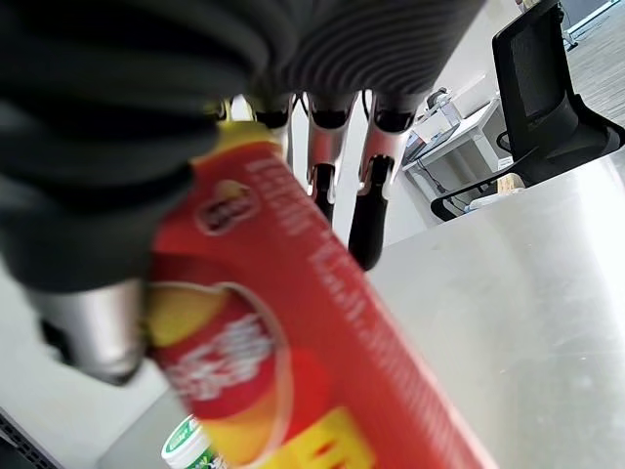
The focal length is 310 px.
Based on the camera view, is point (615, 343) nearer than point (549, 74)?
Yes

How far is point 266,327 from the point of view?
2.75 inches

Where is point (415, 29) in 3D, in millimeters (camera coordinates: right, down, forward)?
(25, -46, 65)

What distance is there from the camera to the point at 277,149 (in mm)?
79

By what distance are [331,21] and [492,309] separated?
0.29 meters

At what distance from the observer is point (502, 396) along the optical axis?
0.21 meters

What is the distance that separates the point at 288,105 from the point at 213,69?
7.8 cm

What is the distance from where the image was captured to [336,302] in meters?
0.07

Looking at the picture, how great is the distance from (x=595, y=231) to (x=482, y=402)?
0.626 ft

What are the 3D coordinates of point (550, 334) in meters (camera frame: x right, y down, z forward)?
(0.182, 0.061, 0.222)

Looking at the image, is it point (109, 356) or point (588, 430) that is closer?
point (109, 356)

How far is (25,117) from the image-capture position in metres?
0.04

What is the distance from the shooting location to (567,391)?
0.602 feet

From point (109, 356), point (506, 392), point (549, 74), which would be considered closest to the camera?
point (109, 356)

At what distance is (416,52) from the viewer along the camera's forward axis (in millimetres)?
71

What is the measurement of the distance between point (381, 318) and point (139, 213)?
5.6 cm

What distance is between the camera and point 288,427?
0.226 feet

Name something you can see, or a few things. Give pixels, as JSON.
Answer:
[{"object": "can", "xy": [322, 333]}]
